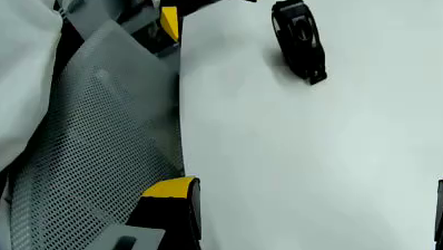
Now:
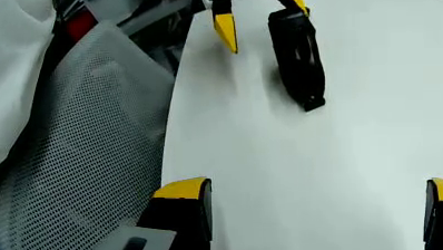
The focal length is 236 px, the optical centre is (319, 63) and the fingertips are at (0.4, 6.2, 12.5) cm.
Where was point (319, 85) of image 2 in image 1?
[320, 62]
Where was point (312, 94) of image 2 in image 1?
[315, 69]
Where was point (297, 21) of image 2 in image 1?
[298, 9]
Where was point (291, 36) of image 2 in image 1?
[293, 22]
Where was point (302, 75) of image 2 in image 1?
[304, 54]
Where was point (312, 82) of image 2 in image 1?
[314, 60]
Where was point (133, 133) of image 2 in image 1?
[144, 125]
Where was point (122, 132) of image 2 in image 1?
[135, 124]
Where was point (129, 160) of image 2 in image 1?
[143, 150]
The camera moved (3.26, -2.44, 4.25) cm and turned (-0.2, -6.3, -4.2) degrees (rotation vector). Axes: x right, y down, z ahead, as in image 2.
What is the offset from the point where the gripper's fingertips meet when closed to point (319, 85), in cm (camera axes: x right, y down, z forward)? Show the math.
Match in image 1: (320, 62)
Lens distortion: small
Without the rotation = (320, 62) rotated by (0.2, 6.3, 4.2) degrees = (346, 62)
Shift in x = 346 − 319 = 27 px
Pixels from centre = 346 − 319 = 27 px
Depth = (focal length × move right − pixels from centre × move ahead) / shift = (236 × 3.26 − 27 × 4.25) / 27 = (769.36 − 114.75) / 27 = 654.61 / 27 = 24.2 cm
Right of the camera = (x − centre x) × depth / focal length = (319 − 319) × 24.2 / 236 = 0.0 cm
Down from the camera = (y − centre y) × depth / focal length = (85 − 63) × 24.2 / 236 = 2.3 cm
From the fingertips = (right, down, depth) − fingertips = (0.0, 2.3, 24.2) − (0.4, 6.2, 12.5) = (-0.4, -3.9, 11.7) cm
Would closing now pinch that exact spot? no
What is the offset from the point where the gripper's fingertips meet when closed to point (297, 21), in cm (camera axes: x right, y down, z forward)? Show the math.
Match in image 1: (298, 9)
Lens distortion: small
Without the rotation = (298, 9) rotated by (0.2, 6.3, 4.2) degrees = (328, 8)
Shift in x = 328 − 297 = 31 px
Pixels from centre = 328 − 319 = 9 px
Depth = (focal length × move right − pixels from centre × move ahead) / shift = (236 × 3.26 − 9 × 4.25) / 31 = (769.36 − 38.25) / 31 = 731.11 / 31 = 23.6 cm
Right of the camera = (x − centre x) × depth / focal length = (297 − 319) × 23.6 / 236 = -2.2 cm
Down from the camera = (y − centre y) × depth / focal length = (21 − 63) × 23.6 / 236 = -4.2 cm
From the fingertips = (right, down, depth) − fingertips = (-2.2, -4.2, 23.6) − (0.4, 6.2, 12.5) = (-2.6, -10.4, 11.1) cm
Would closing now pinch that exact spot? no
